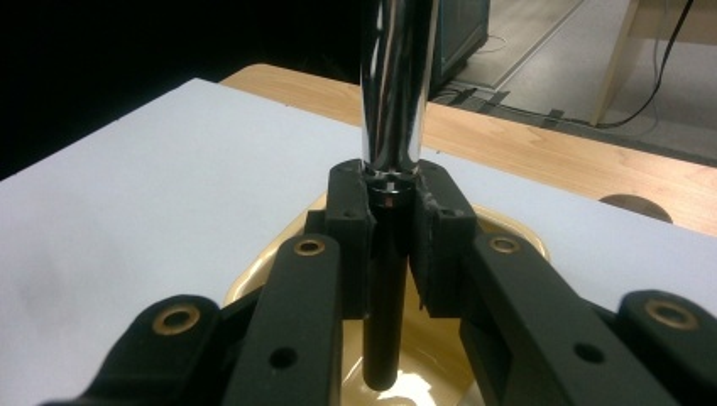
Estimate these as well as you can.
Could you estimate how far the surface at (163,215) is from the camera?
The scene depth at the surface at (163,215) is 32.5 cm.
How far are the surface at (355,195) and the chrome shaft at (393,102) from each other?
Measured in 3D, the distance from the surface at (355,195) to the chrome shaft at (393,102) is 2.5 cm.
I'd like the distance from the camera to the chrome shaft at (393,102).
The distance between the lens and the chrome shaft at (393,102) is 9.0 cm.
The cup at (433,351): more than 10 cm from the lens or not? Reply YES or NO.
YES
